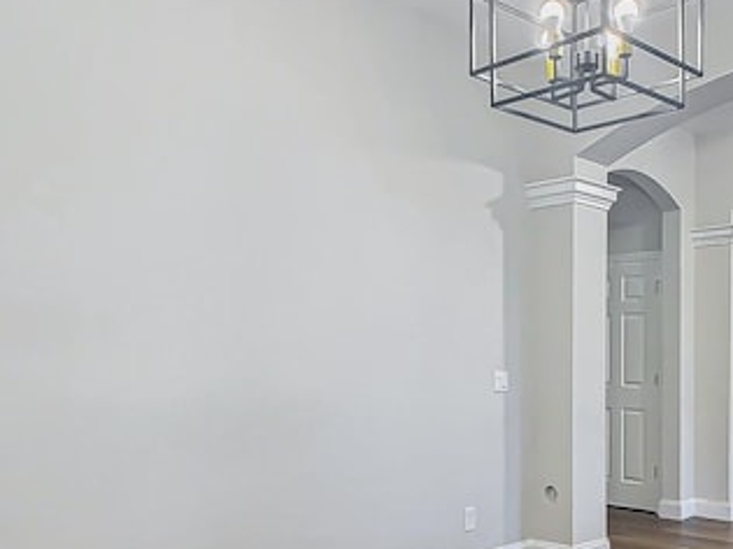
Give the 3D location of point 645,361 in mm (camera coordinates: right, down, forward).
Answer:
(2308, 715, 6458)

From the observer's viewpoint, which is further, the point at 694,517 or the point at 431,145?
the point at 694,517

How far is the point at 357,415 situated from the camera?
4.03 meters

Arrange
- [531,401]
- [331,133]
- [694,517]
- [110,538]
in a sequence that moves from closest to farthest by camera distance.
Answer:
[110,538], [331,133], [531,401], [694,517]

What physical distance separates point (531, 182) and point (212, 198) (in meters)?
2.12

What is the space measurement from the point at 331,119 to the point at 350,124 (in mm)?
111

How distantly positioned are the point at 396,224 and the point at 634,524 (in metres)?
3.24

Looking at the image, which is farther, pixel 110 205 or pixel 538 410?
pixel 538 410

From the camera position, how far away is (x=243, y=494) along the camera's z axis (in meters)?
3.60

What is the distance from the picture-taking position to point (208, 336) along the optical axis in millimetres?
3564

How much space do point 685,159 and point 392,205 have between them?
10.3 ft

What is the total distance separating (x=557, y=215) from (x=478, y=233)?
0.56 meters

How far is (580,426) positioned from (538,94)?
2.86 m

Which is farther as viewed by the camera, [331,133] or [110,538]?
[331,133]

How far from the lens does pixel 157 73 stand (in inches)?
141

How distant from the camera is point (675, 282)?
624 cm

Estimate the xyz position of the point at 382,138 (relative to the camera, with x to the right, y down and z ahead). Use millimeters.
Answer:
(102, -677, 4302)

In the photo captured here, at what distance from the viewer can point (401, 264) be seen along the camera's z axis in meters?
4.30

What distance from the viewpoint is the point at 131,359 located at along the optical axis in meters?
3.35

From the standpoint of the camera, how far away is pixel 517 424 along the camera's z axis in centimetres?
479

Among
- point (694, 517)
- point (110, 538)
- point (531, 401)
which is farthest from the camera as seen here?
point (694, 517)

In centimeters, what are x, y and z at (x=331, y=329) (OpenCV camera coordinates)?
(-16, 27, 398)

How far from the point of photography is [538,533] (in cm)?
474
